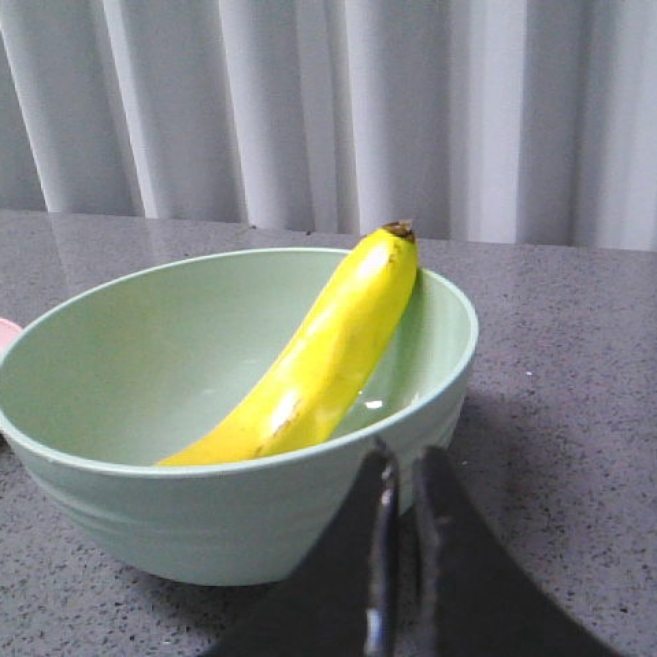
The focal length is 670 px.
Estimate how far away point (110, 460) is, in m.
0.304
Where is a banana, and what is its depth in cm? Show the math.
Pixel: (316, 359)
Endpoints: (286, 346), (351, 406)
Size in pixels = √((351 - 286)² + (406 - 346)²) = 88 px
Real size ≈ 4.3 cm
Depth = focal length × real size / size in pixels = 670 × 4.3 / 88 = 32.7 cm
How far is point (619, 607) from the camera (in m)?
0.266
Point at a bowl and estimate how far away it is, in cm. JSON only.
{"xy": [118, 371], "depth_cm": 33.4}
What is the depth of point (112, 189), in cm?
81.9
